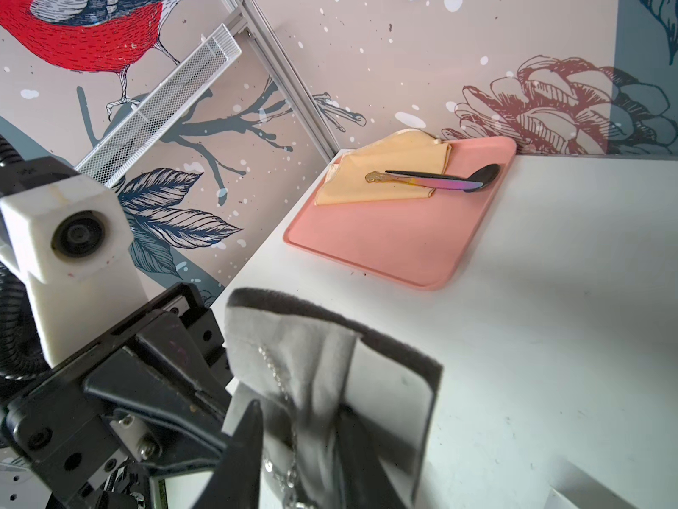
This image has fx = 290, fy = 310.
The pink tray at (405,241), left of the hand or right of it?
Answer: right
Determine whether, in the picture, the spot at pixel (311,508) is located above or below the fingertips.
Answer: below
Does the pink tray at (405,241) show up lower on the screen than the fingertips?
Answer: no
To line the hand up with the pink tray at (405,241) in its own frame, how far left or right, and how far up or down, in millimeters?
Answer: 165mm to the right, 97mm down
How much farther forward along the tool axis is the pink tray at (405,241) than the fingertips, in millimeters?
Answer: ~343mm
